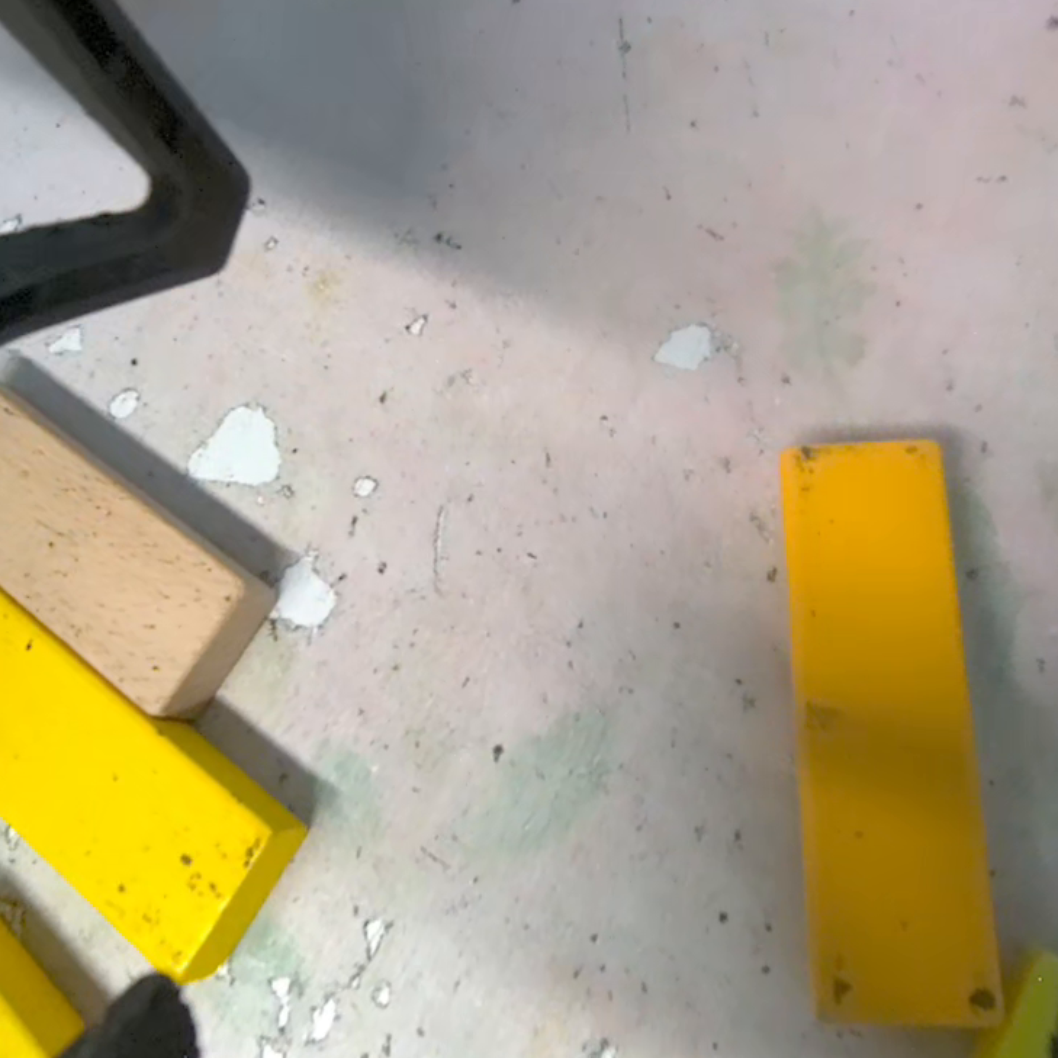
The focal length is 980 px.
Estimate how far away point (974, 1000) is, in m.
0.153
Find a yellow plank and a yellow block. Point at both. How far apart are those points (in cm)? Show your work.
Yellow plank: pixel (140, 812), depth ~ 18.2 cm
Yellow block: pixel (894, 819), depth ~ 16.2 cm
Offset across the image ~ 13.5 cm
Depth offset = 18.2 - 16.2 = 2.0 cm
Straight-line distance = sqrt(offset across the image**2 + depth offset**2) = sqrt(13.5**2 + 2.0**2) = 13.6 cm
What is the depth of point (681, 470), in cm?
20.0
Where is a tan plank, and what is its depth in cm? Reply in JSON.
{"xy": [129, 588], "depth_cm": 19.7}
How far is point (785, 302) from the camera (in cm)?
20.8
